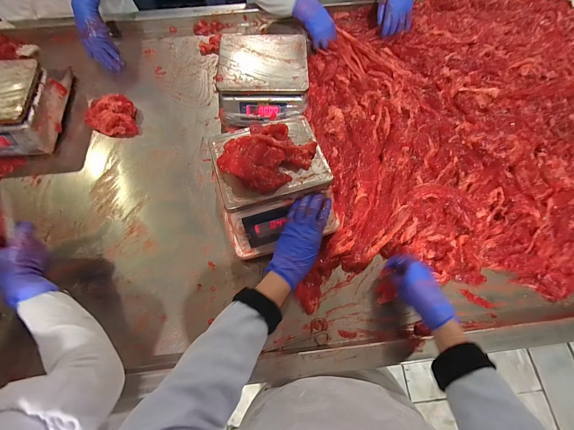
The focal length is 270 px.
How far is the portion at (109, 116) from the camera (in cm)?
71.1
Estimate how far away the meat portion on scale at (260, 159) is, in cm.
49.2
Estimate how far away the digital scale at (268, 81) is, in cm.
71.4
